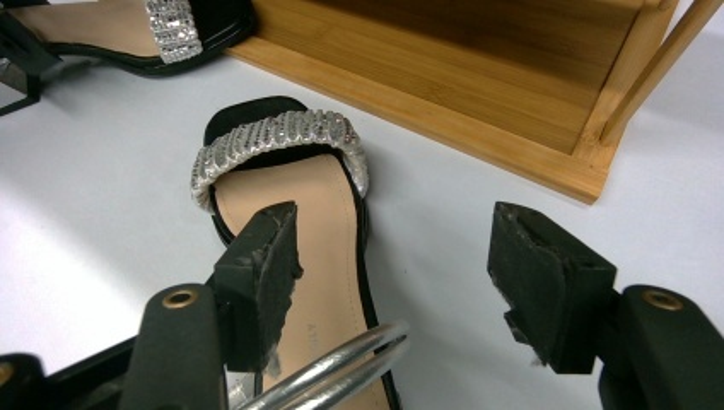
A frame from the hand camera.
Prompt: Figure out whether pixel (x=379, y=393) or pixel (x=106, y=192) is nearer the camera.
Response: Pixel (x=379, y=393).

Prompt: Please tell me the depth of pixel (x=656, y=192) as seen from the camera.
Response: 20.2 centimeters.

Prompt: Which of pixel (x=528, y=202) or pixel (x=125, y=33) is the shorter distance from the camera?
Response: Pixel (x=528, y=202).

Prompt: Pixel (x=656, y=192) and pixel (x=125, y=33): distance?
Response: 36.9 centimeters.

